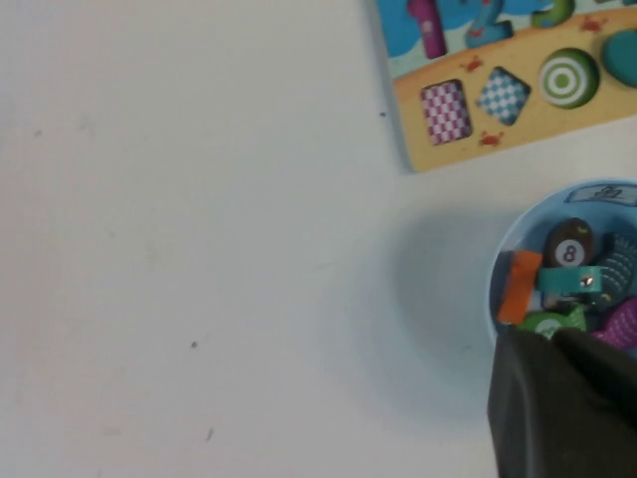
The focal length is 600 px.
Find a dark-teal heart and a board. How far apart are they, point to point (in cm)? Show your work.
Dark-teal heart: pixel (620, 49), depth ≈ 33.8 cm
Board: pixel (492, 75), depth ≈ 34.6 cm
Gap in the image plane ≈ 7.0 cm
Depth gap = 34.6 - 33.8 = 0.8 cm
Total distance = √(gap in the image plane² + depth gap²) = √(7.0² + 0.8²) = 7.0 cm
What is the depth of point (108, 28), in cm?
36.3
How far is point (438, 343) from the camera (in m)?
0.339
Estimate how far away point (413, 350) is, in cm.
34.0
